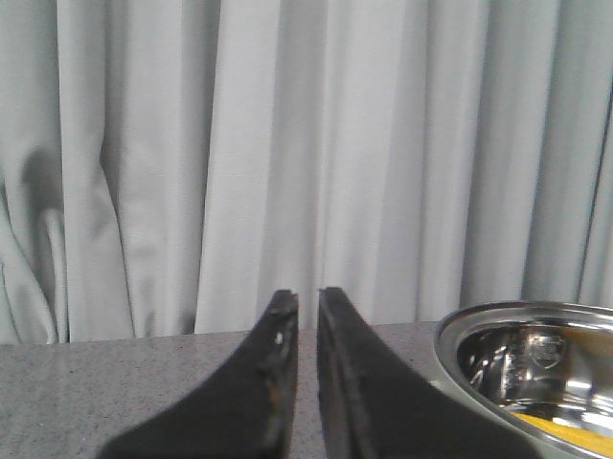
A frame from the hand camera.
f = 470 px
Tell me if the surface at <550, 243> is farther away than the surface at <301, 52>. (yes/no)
yes
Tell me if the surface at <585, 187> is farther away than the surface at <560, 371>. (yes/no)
yes
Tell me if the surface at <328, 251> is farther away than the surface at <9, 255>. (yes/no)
yes
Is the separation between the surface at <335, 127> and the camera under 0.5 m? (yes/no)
no
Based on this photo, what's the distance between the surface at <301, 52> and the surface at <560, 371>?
I get 0.470 m.
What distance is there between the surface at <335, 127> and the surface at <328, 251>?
Around 0.177 m.
